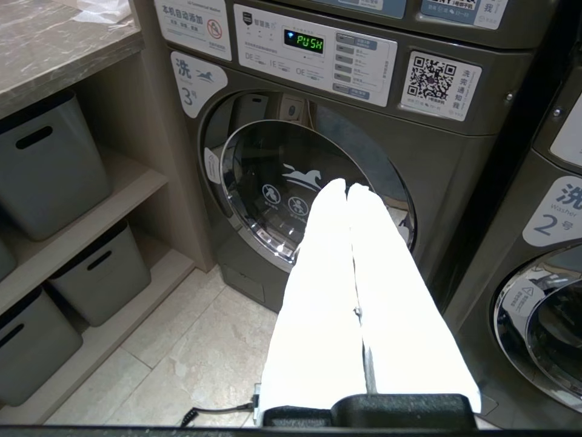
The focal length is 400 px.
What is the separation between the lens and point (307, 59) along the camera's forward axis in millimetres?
632

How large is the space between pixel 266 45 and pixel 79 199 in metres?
0.622

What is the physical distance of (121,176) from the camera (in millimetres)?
1132

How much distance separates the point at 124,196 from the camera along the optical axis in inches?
43.03

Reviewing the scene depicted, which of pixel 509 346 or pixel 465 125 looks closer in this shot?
pixel 465 125

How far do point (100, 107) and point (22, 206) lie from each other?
351 mm

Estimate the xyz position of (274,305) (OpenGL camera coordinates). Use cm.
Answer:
(-5.4, -28.5, -130.4)

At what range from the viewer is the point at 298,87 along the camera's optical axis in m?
0.676

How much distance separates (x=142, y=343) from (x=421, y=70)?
1.156 m

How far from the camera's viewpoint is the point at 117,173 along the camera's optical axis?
113.7 cm

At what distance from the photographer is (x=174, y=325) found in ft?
4.358

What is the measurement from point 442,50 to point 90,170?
0.821m

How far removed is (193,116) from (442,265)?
63.7 cm

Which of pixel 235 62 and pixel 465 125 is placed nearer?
pixel 465 125

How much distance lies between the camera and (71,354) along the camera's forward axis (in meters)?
1.192

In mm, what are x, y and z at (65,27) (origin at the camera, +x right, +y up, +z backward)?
(-491, 417, -891)

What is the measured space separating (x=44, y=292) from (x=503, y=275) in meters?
1.045

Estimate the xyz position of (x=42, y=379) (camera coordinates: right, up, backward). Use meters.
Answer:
(-0.695, -0.451, -1.132)

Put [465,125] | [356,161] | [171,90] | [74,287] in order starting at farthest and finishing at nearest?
[74,287] > [171,90] > [356,161] > [465,125]

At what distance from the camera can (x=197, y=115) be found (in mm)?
872

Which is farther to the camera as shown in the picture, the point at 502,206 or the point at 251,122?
the point at 251,122

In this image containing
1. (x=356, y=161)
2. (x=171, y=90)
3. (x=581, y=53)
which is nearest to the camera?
(x=581, y=53)

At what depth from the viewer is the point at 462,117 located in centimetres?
57.6
